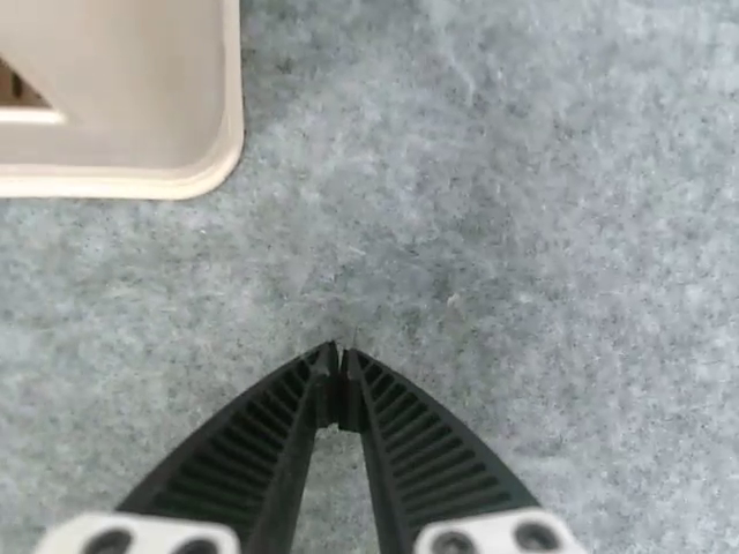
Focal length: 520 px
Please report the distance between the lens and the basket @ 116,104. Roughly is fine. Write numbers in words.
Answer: eight centimetres
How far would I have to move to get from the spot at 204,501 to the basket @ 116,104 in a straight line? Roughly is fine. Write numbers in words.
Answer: six centimetres
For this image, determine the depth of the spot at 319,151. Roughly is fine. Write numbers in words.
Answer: fifteen centimetres
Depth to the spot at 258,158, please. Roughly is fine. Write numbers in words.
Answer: fourteen centimetres
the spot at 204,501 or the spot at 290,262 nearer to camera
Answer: the spot at 204,501
